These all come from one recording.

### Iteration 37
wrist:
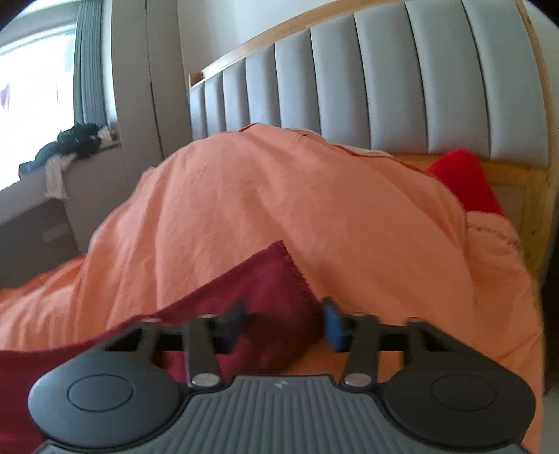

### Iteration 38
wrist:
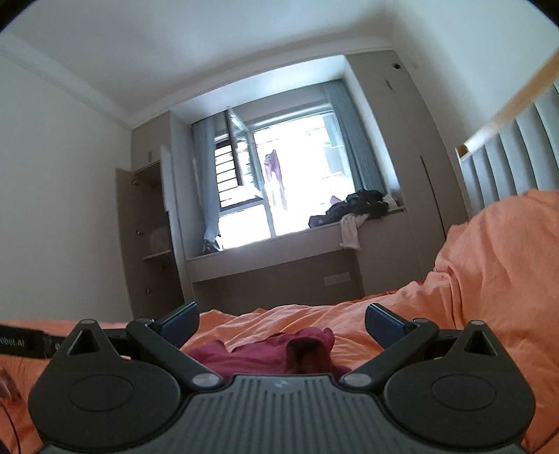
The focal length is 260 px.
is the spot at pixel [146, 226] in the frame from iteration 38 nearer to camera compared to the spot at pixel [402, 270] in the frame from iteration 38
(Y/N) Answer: N
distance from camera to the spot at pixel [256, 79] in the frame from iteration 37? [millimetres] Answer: roughly 807 millimeters
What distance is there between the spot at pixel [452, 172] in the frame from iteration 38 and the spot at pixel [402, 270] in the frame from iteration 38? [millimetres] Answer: roughly 939 millimeters
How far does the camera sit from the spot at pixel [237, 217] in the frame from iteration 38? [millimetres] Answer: roughly 2784 millimeters
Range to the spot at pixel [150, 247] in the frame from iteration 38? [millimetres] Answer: roughly 2354 millimeters
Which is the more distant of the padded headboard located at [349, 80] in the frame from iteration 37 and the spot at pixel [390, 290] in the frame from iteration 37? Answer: the padded headboard located at [349, 80] in the frame from iteration 37
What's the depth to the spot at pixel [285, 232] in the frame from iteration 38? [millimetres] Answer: roughly 2767 millimeters
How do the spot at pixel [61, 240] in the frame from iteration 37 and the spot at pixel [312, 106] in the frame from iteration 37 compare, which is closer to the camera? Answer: the spot at pixel [312, 106] in the frame from iteration 37
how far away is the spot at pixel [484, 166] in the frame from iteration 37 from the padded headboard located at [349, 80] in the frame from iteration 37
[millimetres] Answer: roughly 417 millimeters
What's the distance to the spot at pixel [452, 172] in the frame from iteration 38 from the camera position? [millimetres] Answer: roughly 1759 millimeters
